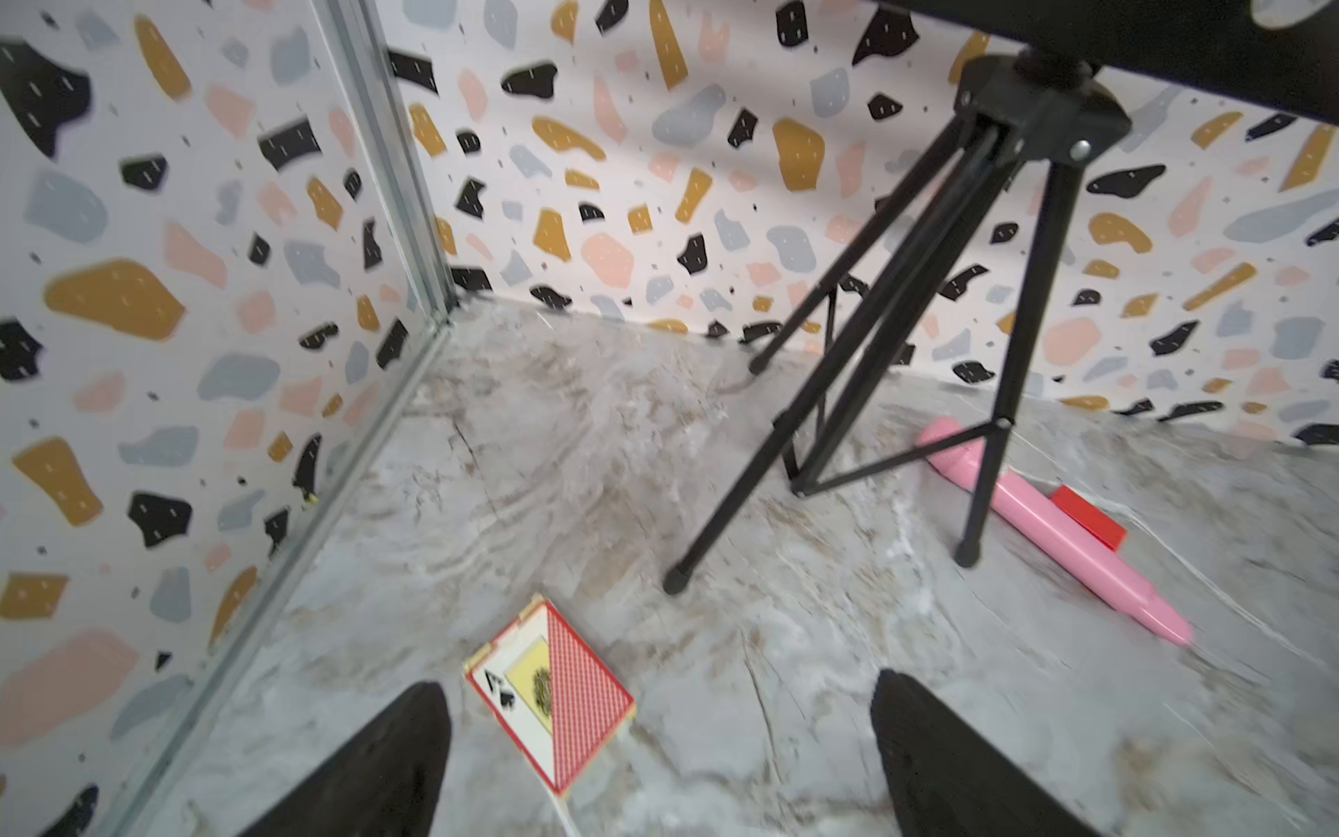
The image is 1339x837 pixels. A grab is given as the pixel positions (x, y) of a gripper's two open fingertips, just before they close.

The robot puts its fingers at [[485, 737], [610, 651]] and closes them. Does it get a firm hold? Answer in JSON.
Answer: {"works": true}

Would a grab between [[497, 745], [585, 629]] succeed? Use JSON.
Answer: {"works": true}

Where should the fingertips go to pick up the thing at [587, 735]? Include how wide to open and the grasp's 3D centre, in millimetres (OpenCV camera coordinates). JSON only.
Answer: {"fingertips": [[495, 752], [599, 638]], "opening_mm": 86, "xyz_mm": [-72, 157, 306]}

